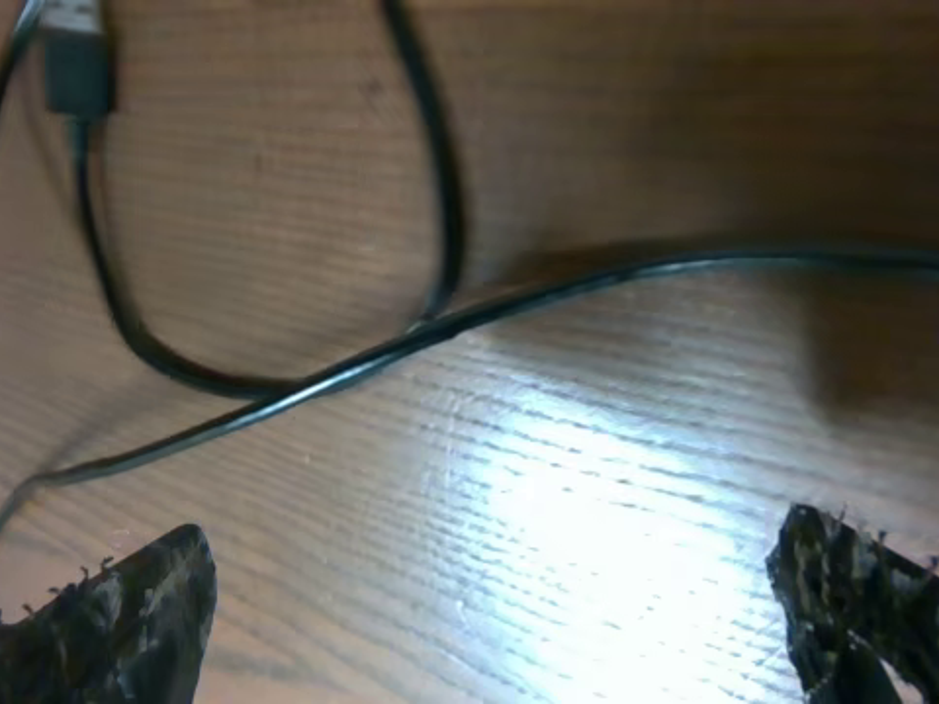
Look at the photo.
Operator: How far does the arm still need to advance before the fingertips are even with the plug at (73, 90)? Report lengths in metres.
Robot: ~0.118 m
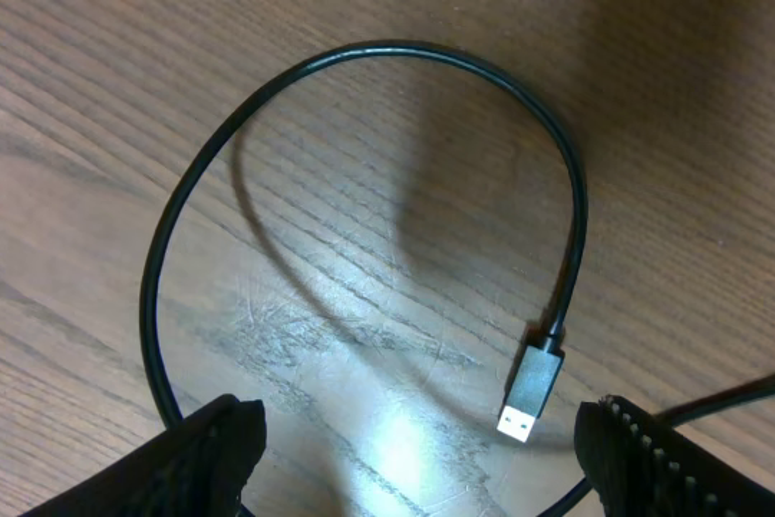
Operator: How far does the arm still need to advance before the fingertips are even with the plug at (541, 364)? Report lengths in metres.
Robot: ~0.067 m
